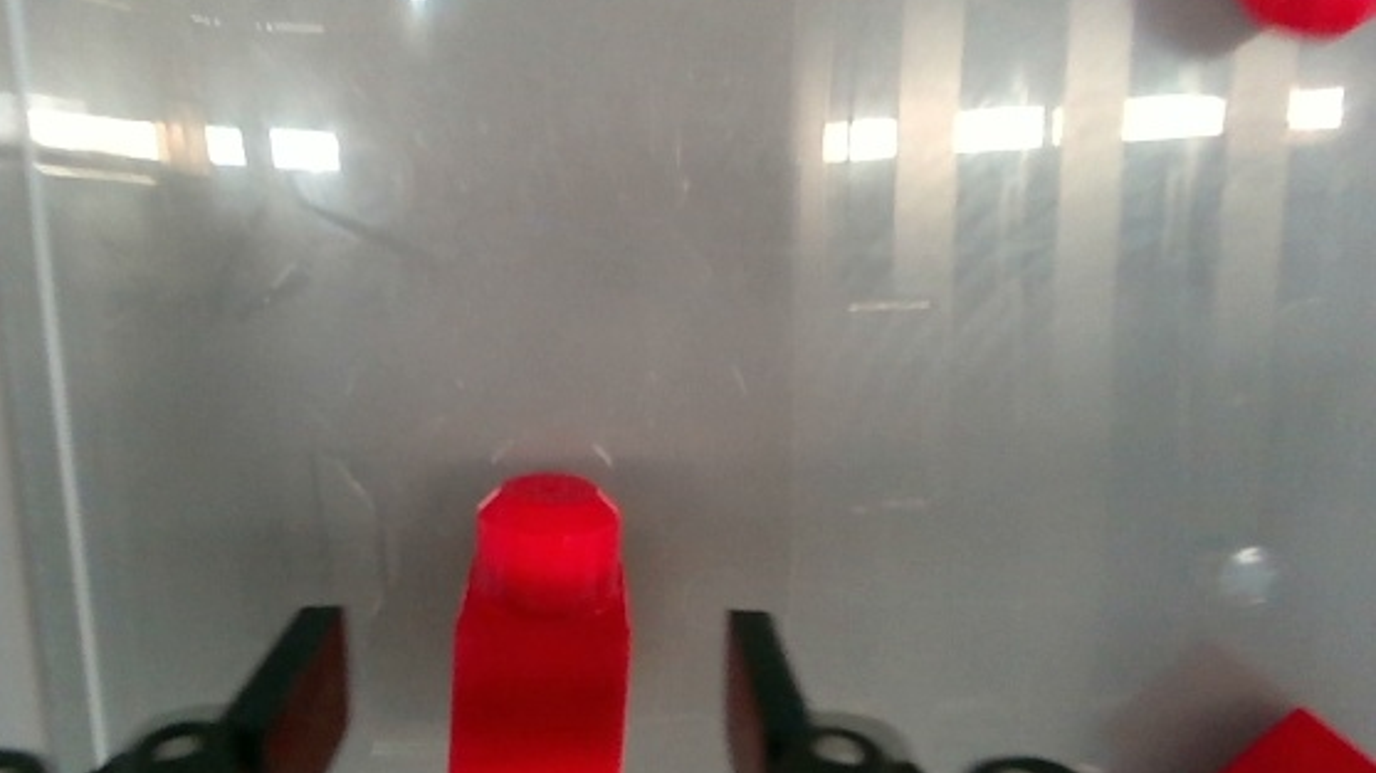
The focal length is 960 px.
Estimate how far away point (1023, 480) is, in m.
0.190
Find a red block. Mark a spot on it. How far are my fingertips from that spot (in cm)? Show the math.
Where the fingertips would meet: at (533, 691), depth ≈ 16.4 cm
Red block: at (539, 675), depth ≈ 15.9 cm
Ahead = object depth − fingertip depth = 15.9 − 16.4 = -0.5 cm
Right of the fingertips ≈ 0.1 cm
Down from the fingertips ≈ -0.5 cm
Total distance = √(ahead² + right² + down²) = √((-0.5)² + 0.1² + (-0.5)²) = 0.7 cm
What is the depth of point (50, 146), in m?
0.180
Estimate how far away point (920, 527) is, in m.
0.191
